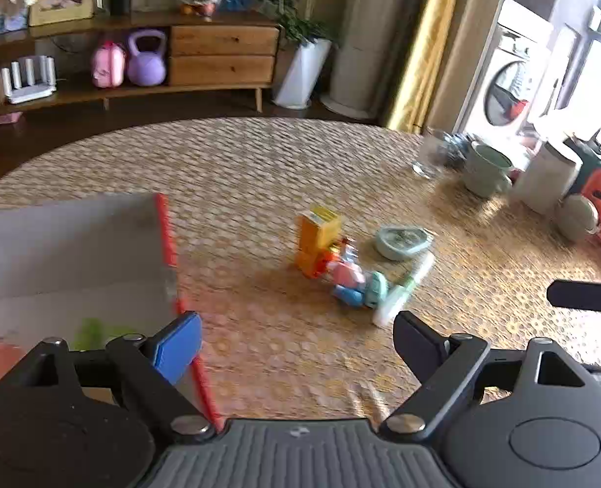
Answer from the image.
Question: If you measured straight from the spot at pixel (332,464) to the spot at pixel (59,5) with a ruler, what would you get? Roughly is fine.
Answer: 200 centimetres

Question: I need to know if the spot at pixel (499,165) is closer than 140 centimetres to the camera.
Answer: Yes

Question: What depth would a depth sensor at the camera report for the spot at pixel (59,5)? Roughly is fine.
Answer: 119 centimetres

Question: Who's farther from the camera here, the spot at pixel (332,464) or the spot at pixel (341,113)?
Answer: The spot at pixel (341,113)

